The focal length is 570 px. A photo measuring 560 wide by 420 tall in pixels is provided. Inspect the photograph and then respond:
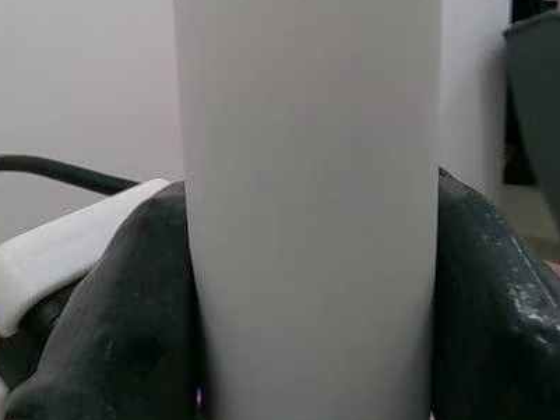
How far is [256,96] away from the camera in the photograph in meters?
0.06

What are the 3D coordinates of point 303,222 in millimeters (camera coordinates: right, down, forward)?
(3, 1, 63)

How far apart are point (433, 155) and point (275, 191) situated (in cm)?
2.0

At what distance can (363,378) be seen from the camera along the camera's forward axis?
7.0 cm

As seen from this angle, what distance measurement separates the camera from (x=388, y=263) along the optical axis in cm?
6.6

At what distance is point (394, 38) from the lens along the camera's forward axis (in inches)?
2.35

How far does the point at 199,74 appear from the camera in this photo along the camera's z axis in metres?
0.06

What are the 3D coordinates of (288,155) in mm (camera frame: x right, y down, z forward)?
(1, -6, 61)

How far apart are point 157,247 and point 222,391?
0.83 inches

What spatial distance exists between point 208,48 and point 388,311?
0.121 ft

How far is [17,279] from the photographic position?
0.353ft

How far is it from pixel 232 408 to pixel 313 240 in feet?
0.09

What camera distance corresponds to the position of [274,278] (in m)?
0.07

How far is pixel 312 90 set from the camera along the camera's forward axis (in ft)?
0.20

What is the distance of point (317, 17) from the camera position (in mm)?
58

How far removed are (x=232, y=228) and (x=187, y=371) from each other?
17mm

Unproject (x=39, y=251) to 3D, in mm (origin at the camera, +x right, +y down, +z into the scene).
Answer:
(-48, 8, 111)
